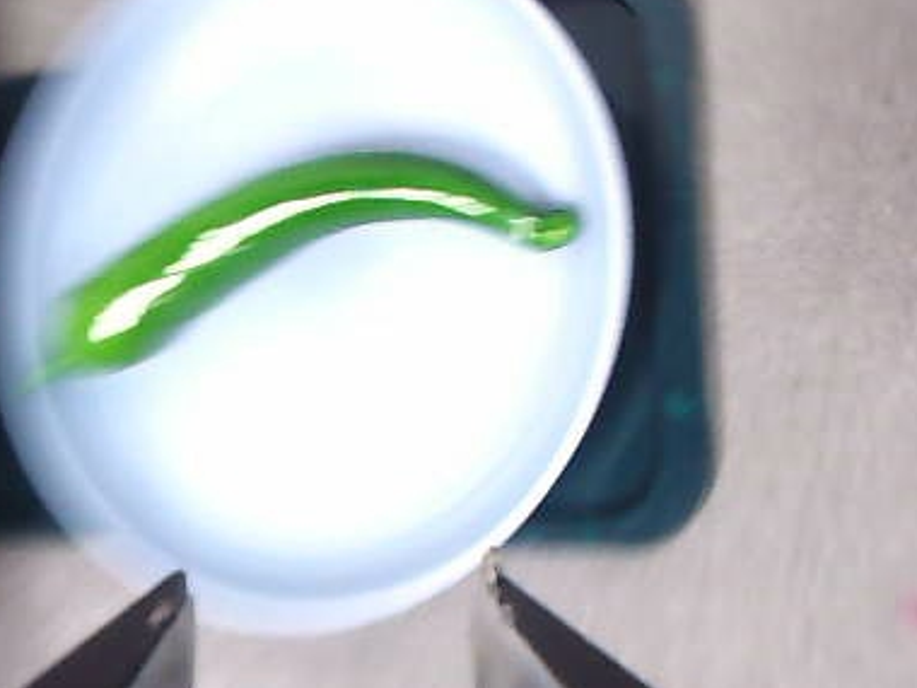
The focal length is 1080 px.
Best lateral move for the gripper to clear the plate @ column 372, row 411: left.
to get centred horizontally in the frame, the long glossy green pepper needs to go right.
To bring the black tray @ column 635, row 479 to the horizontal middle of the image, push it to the left.
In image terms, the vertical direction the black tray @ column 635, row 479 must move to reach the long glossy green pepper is up.
